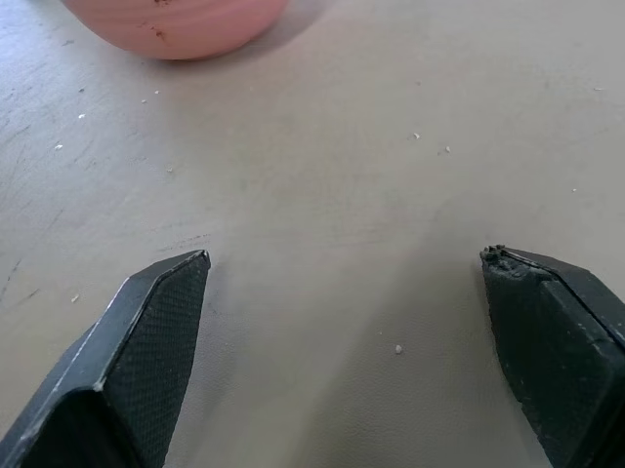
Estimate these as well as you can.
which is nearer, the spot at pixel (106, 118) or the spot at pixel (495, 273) The spot at pixel (495, 273)
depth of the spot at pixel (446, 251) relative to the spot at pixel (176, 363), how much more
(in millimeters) 29 mm
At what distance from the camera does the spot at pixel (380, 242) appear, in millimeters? 109 mm
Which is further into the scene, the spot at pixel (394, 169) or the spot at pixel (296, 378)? The spot at pixel (394, 169)
